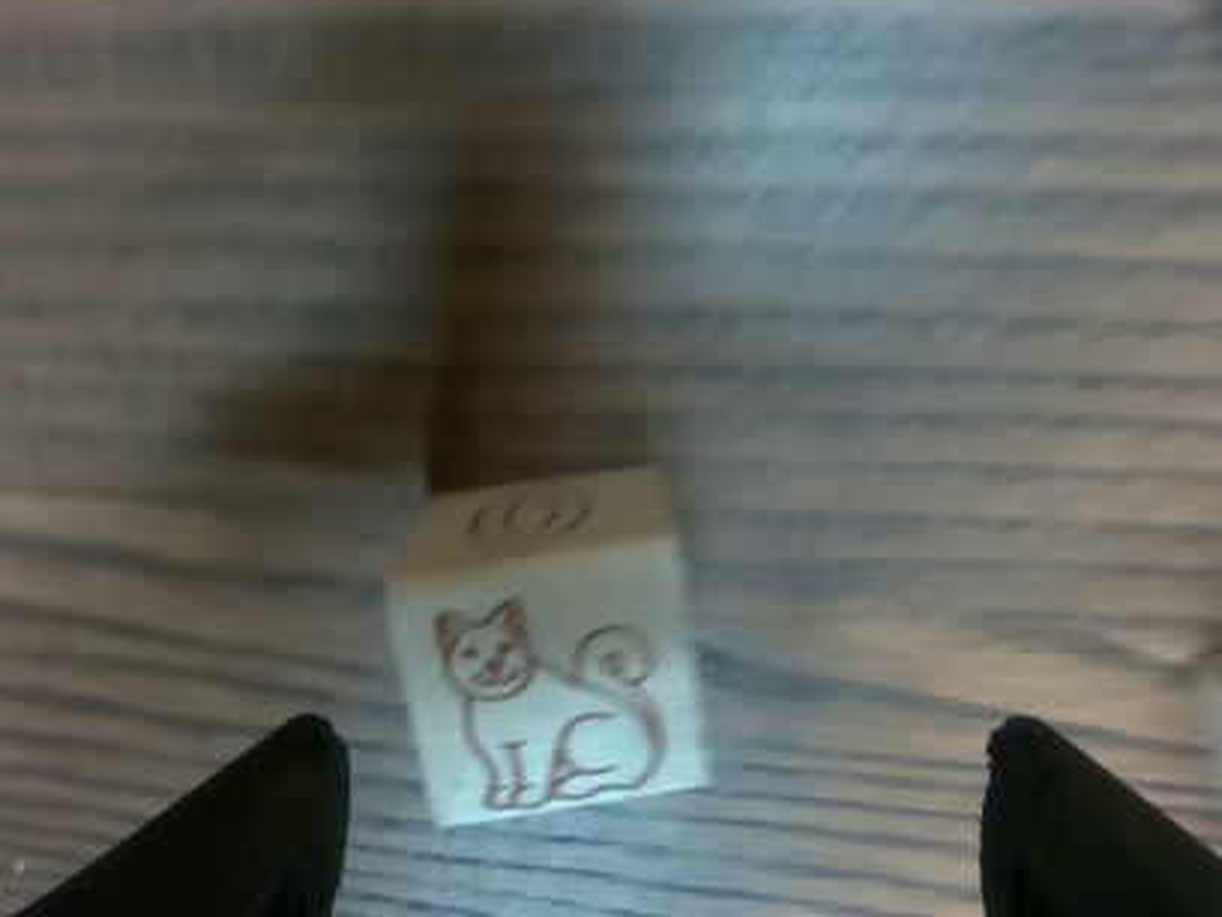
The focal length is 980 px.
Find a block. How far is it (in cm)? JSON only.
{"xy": [537, 603], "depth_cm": 9.8}
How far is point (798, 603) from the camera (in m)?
0.134
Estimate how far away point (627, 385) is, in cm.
12.5
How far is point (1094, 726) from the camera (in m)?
0.142
